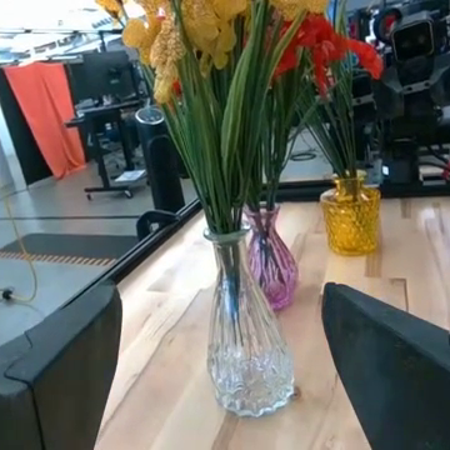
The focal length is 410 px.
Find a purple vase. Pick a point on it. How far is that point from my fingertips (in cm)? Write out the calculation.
Where the fingertips would meet: at (224, 299), depth: about 11.0 cm
Purple vase: at (274, 266), depth: about 43.9 cm
Ahead = object depth - fingertip depth = 43.9 - 11.0 = 32.9 cm
Right of the fingertips: about 8.4 cm
Down from the fingertips: about 2.2 cm
Total distance = sqrt(ahead^2 + right^2 + down^2) = sqrt(32.9^2 + 8.4^2 + 2.2^2) = 34.0 cm
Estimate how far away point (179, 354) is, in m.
0.396
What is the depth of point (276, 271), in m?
0.440
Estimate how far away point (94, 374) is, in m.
0.083
